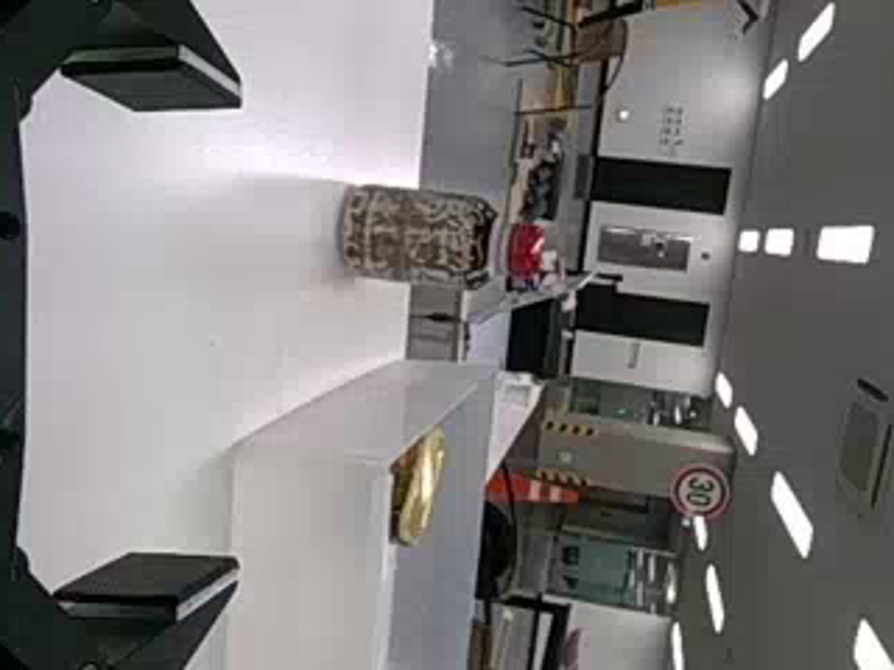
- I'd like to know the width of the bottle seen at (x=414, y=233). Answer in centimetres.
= 6
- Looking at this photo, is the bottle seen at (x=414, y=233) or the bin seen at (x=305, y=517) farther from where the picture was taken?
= bottle
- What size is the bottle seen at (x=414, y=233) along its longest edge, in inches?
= 4
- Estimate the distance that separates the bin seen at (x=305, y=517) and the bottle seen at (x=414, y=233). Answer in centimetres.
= 19
